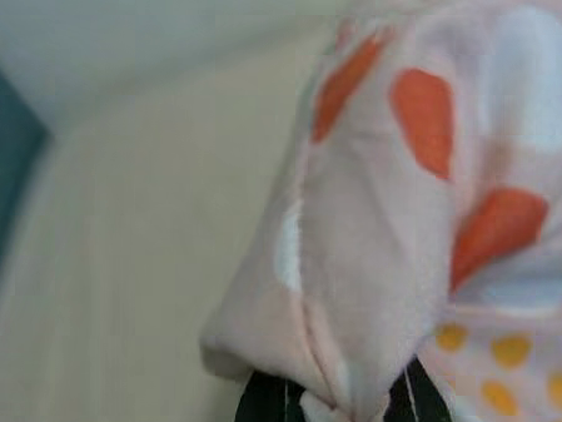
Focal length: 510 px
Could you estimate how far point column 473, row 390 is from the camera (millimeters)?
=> 105 mm.
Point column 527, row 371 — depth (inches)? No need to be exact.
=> 4 in.
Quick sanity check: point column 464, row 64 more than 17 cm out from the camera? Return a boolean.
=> False
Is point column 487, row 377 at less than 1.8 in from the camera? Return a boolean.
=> False
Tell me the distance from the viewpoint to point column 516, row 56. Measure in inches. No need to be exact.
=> 4 in.
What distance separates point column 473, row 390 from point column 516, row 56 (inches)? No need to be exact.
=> 3 in.
